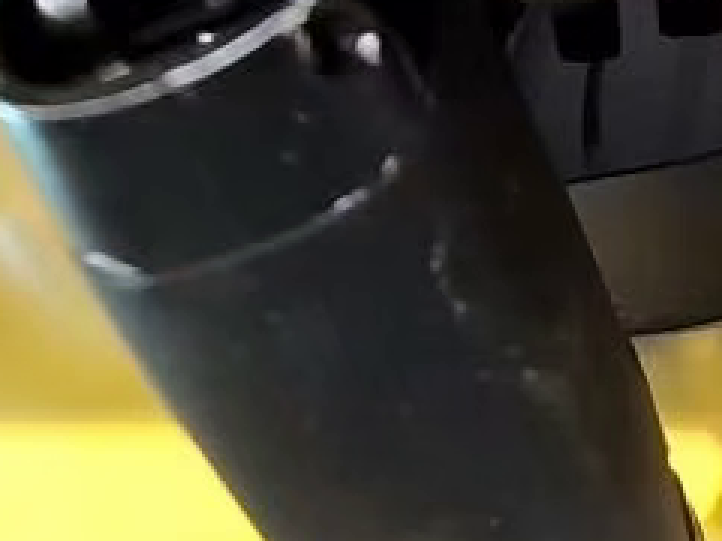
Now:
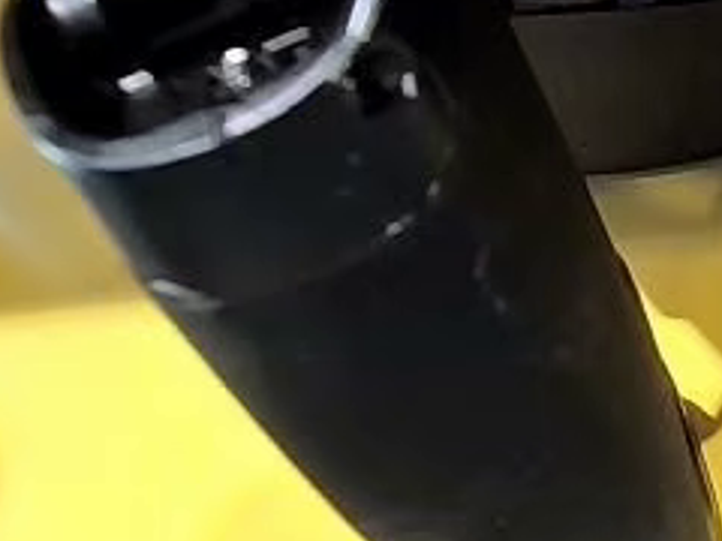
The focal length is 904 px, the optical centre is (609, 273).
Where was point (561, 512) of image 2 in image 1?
on the gripper
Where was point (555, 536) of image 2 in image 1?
on the gripper
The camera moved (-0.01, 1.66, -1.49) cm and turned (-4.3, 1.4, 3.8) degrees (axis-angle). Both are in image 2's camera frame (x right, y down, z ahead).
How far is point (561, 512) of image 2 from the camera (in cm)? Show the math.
In image 1: it moves with the camera, so can't triangulate
Estimated depth: about 6.7 cm
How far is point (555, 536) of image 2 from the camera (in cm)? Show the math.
In image 1: it moves with the camera, so can't triangulate
Estimated depth: about 6.7 cm
